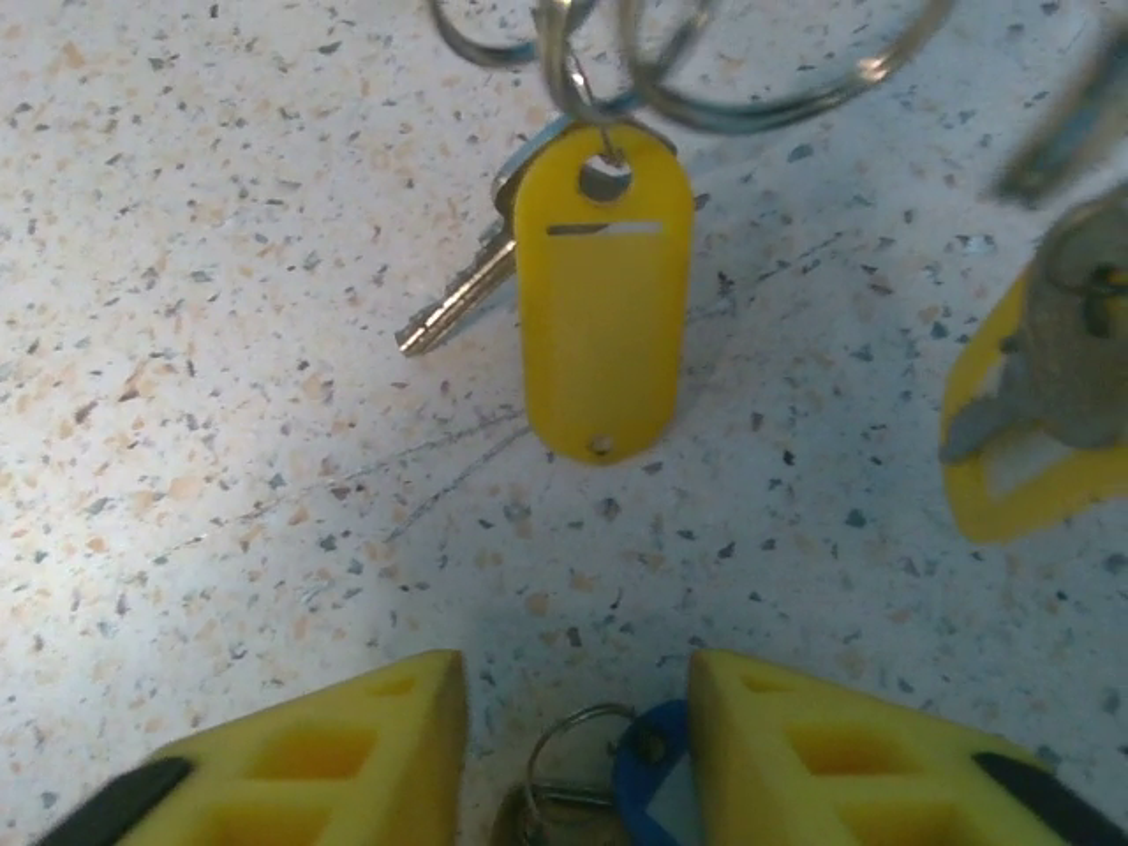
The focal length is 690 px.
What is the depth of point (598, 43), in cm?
12.6
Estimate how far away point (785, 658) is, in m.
0.10
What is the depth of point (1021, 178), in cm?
10.9
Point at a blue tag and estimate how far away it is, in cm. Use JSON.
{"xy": [656, 797], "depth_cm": 9.4}
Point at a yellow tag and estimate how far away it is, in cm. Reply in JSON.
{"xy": [601, 265], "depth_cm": 8.6}
